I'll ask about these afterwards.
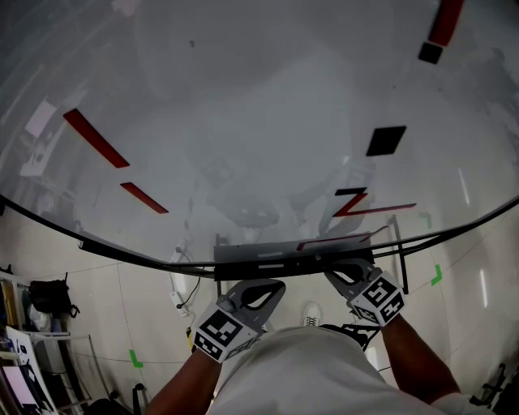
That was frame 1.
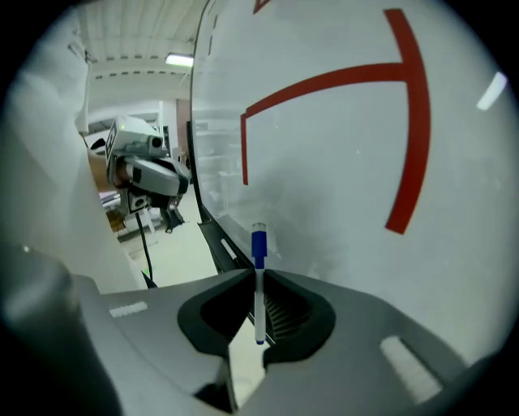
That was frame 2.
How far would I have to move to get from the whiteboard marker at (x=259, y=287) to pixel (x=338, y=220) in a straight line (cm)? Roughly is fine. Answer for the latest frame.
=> A straight line from the whiteboard marker at (x=259, y=287) to pixel (x=338, y=220) would be 9 centimeters long.
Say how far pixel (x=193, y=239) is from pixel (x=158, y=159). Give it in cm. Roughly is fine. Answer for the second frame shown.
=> The distance from pixel (x=193, y=239) to pixel (x=158, y=159) is 158 centimeters.
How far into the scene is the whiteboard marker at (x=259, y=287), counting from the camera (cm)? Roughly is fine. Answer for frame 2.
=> Measured from the camera, the whiteboard marker at (x=259, y=287) is 10 centimeters away.
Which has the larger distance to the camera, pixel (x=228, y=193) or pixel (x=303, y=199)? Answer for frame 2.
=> Of the two, pixel (x=228, y=193) and pixel (x=303, y=199), the farther is pixel (x=228, y=193).
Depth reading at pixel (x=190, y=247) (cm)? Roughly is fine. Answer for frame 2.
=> The z-distance from the camera to pixel (x=190, y=247) is 134 centimeters.
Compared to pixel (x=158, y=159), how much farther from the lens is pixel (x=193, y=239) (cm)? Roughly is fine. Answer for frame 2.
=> How much farther pixel (x=193, y=239) is than pixel (x=158, y=159) from the camera: 131 centimeters.
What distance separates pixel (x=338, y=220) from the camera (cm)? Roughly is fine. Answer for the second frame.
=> Looking through the camera, pixel (x=338, y=220) is about 7 centimeters away.
